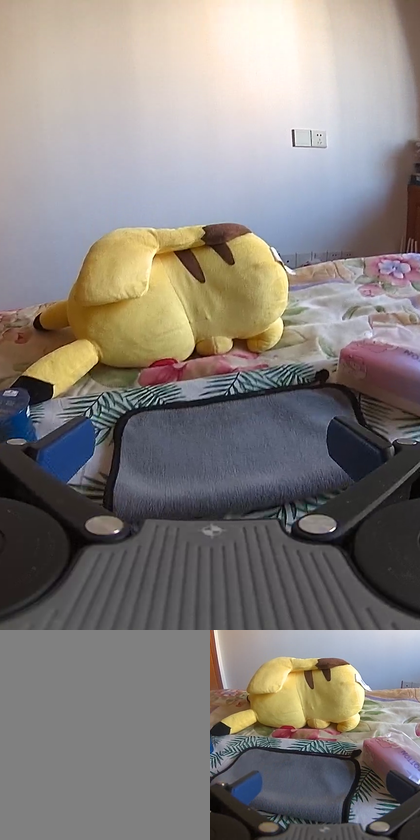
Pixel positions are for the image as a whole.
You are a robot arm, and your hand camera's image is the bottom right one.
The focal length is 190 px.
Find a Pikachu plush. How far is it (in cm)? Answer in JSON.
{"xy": [306, 698], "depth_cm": 55.5}
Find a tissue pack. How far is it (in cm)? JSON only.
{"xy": [398, 759], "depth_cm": 32.3}
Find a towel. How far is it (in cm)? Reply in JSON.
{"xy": [296, 777], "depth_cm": 36.7}
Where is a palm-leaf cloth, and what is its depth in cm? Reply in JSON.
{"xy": [298, 745], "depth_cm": 47.9}
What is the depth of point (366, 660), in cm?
140.7
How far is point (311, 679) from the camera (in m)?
0.55
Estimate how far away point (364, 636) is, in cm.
131.9
